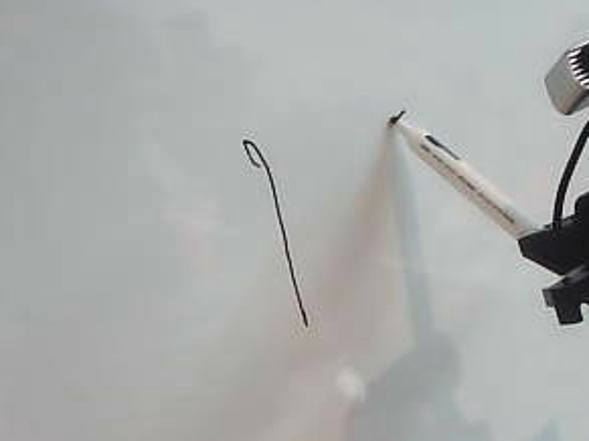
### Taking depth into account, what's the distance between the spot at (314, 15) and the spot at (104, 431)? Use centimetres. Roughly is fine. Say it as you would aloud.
Twenty-seven centimetres

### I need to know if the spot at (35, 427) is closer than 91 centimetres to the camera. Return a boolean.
True

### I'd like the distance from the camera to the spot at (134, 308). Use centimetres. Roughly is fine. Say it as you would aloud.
Fifty-two centimetres

